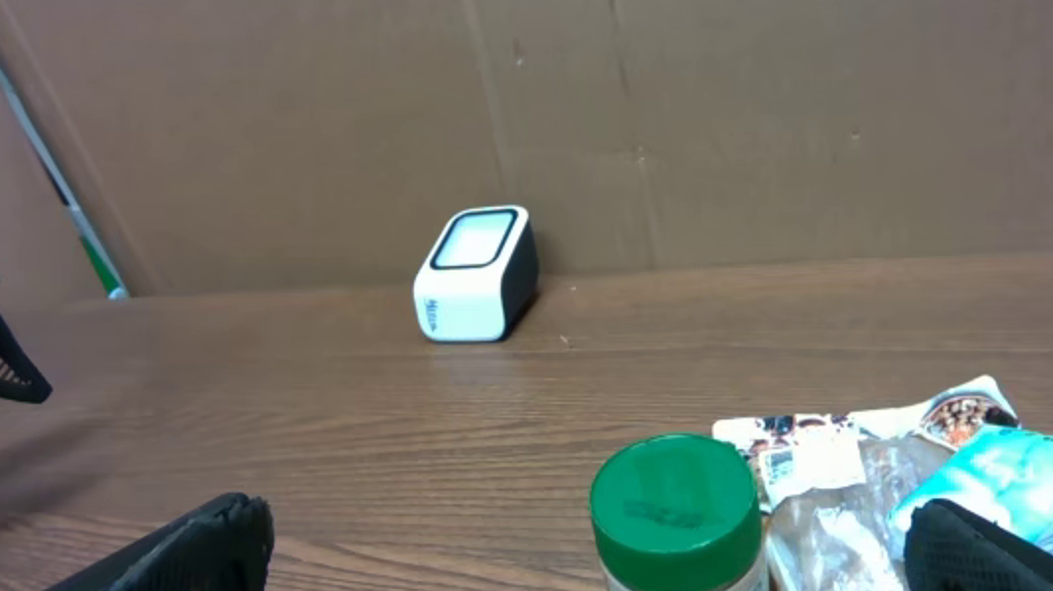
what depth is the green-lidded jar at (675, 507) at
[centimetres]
23.7
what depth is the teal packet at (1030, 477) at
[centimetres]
23.7
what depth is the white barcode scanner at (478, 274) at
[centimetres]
56.6
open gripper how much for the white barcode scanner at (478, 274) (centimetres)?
11.4
